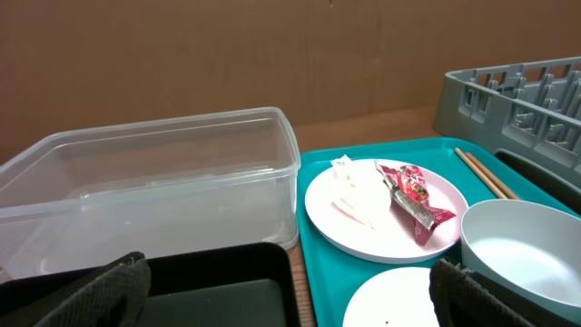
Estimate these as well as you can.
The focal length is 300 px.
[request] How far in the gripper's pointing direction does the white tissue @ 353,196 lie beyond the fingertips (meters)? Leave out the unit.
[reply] 0.236
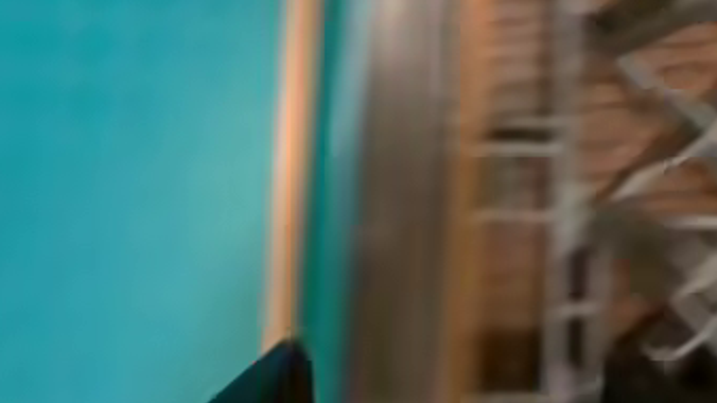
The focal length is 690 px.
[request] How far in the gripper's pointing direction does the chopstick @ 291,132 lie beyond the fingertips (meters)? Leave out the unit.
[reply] 0.112
